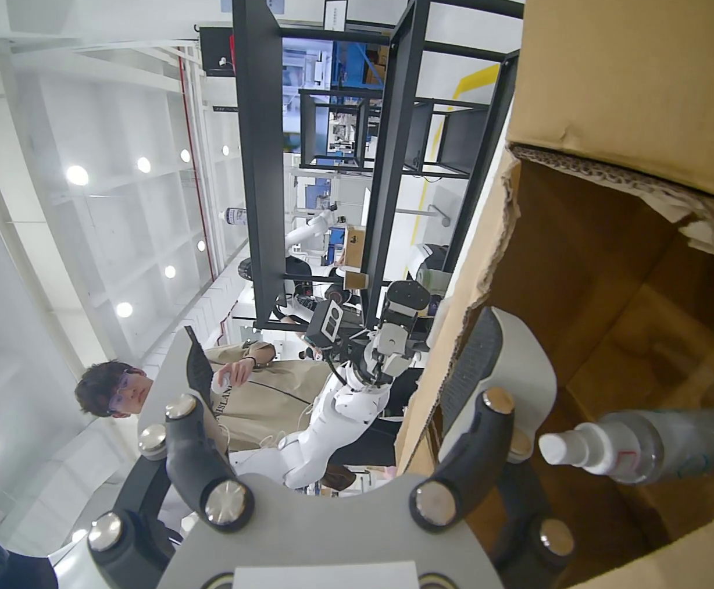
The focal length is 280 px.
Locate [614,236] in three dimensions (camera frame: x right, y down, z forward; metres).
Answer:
(0.182, -0.040, 0.197)

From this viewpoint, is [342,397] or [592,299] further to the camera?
[342,397]

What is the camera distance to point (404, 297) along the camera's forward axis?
0.394 metres

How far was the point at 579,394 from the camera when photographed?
26.6 cm

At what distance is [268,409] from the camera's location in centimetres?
84.3

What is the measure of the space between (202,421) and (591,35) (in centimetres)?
18.4

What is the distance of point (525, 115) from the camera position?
141mm

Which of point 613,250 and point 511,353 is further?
point 613,250

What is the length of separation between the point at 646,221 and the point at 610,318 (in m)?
0.086

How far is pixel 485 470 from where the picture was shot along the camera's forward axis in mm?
63

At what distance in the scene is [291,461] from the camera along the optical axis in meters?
0.596

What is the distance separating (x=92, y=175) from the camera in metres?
3.667

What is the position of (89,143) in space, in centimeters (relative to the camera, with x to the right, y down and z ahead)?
(-373.4, -211.2, 354.8)

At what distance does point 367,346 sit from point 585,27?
0.376 metres

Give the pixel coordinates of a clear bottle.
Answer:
[637,445]

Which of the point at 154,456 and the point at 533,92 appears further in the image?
the point at 533,92

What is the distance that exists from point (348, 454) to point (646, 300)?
0.881 meters

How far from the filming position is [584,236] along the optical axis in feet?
0.639
